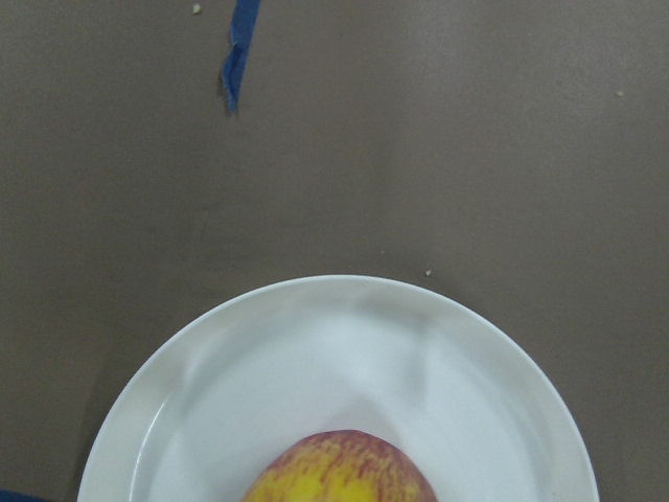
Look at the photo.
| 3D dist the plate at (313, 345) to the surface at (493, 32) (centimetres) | 15.0 |
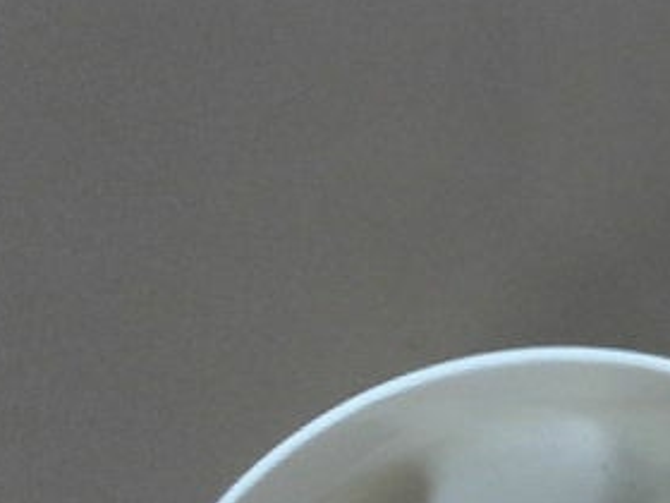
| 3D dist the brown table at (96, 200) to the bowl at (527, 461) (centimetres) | 8.5 |
